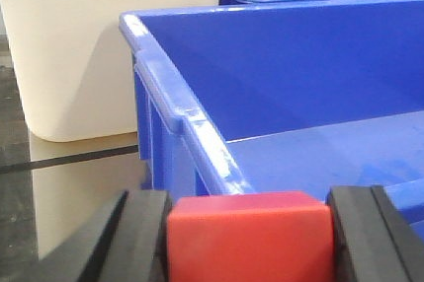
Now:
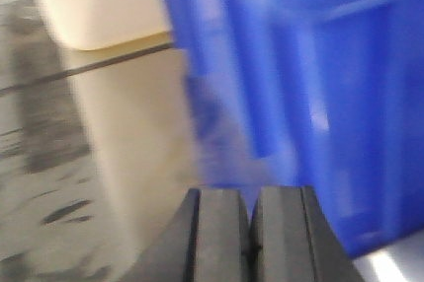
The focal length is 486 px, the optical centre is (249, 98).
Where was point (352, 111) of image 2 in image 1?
out of view
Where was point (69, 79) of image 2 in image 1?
[32, 174]
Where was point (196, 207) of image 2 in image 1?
on the gripper
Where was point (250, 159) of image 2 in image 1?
out of view
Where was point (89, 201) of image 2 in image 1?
out of view
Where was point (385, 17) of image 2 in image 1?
hidden
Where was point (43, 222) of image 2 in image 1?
out of view
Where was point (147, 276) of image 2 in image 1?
on the gripper
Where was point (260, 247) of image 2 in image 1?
on the gripper
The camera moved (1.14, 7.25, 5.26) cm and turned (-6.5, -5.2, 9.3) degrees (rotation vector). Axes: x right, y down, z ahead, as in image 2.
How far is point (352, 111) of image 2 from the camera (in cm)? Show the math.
Match in image 1: out of view, so can't triangulate
Depth by eye ≈ 21.4 cm
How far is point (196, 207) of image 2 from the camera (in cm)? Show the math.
Match in image 1: it moves with the camera, so can't triangulate
Depth by eye ≈ 10.5 cm
